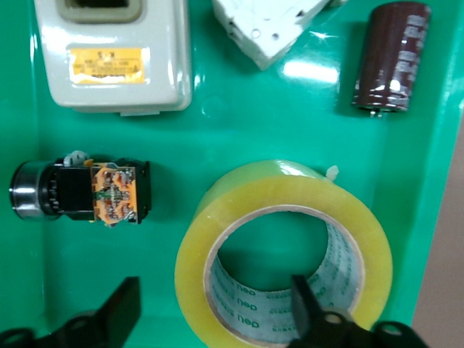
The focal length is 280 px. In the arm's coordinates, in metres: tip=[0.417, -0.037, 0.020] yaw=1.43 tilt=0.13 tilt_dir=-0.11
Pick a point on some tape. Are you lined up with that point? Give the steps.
Tape: at (229, 315)
Where the gripper would land: (216, 283)
Offset right in the image ≈ 0.008 m
Offset up in the image ≈ -0.013 m
Image right, in the arm's axes = (cos(yaw), sin(yaw)) = (cos(1.43), sin(1.43)) = (0.140, 0.990)
Image up, in the arm's axes = (-sin(yaw), cos(yaw)) = (-0.990, 0.140)
Move = offset right × image right + offset up × image up = 0.008 × (0.140, 0.990) + (-0.013) × (-0.990, 0.140) = (0.014, 0.006) m
Target = tip + move = (0.417, -0.037) + (0.014, 0.006) = (0.431, -0.031) m
Distance to move = √(0.014² + 0.006²) = 0.015 m
Lined up (within 0.02 m)? 0.015 < 0.02, so yes
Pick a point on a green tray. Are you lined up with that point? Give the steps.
Green tray: at (249, 115)
Where the gripper would land: (216, 283)
Offset right in the image ≈ 0.022 m
Offset up in the image ≈ 0.095 m
Image right, in the arm's axes = (cos(yaw), sin(yaw)) = (cos(1.43), sin(1.43)) = (0.140, 0.990)
Image up, in the arm's axes = (-sin(yaw), cos(yaw)) = (-0.990, 0.140)
Move = offset right × image right + offset up × image up = 0.022 × (0.140, 0.990) + 0.095 × (-0.990, 0.140) = (-0.091, 0.035) m
Target = tip + move = (0.417, -0.037) + (-0.091, 0.035) = (0.326, -0.002) m
Distance to move = √((-0.091)² + 0.035²) = 0.097 m
Lined up (within 0.02 m)? 0.097 ≥ 0.02, so no
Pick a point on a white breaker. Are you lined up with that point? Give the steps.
White breaker: at (117, 54)
Where the gripper would land: (216, 283)
Offset right in the image ≈ -0.036 m
Offset up in the image ≈ 0.122 m
Image right, in the arm's axes = (cos(yaw), sin(yaw)) = (cos(1.43), sin(1.43)) = (0.140, 0.990)
Image up, in the arm's axes = (-sin(yaw), cos(yaw)) = (-0.990, 0.140)
Move = offset right × image right + offset up × image up = -0.036 × (0.140, 0.990) + 0.122 × (-0.990, 0.140) = (-0.126, -0.019) m
Target = tip + move = (0.417, -0.037) + (-0.126, -0.019) = (0.291, -0.056) m
Distance to move = √((-0.126)² + (-0.019)²) = 0.127 m
Lined up (within 0.02 m)? 0.127 ≥ 0.02, so no
